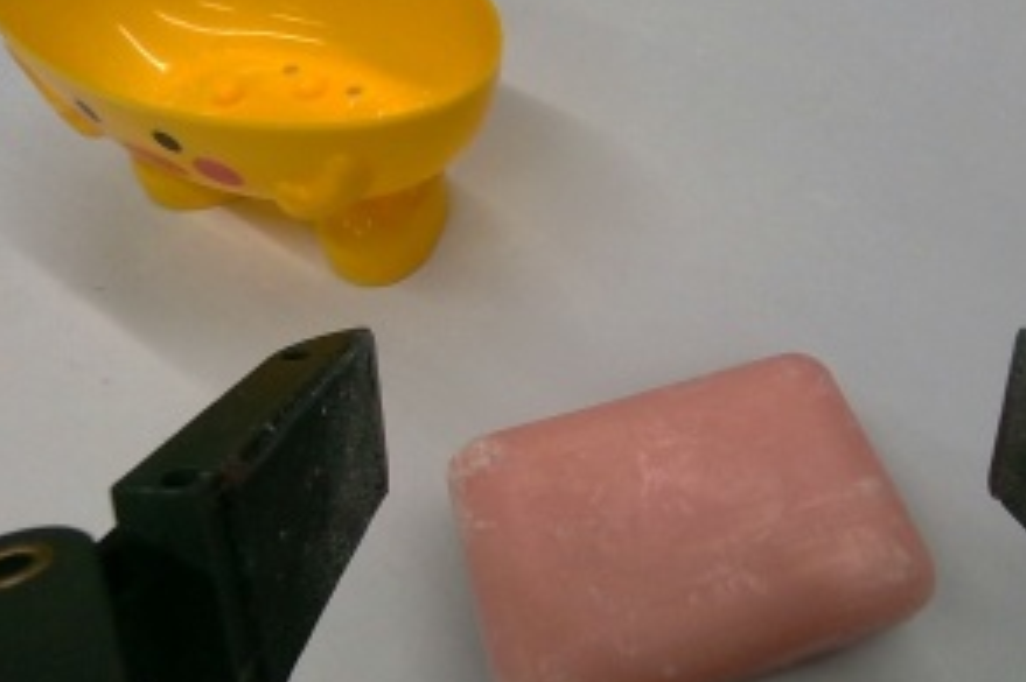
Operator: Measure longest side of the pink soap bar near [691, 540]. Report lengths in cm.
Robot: 7.4 centimetres or so.
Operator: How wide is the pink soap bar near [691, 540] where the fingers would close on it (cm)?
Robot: Probably around 5.2 centimetres.
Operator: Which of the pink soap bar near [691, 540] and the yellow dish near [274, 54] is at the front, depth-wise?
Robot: The pink soap bar, it seems.
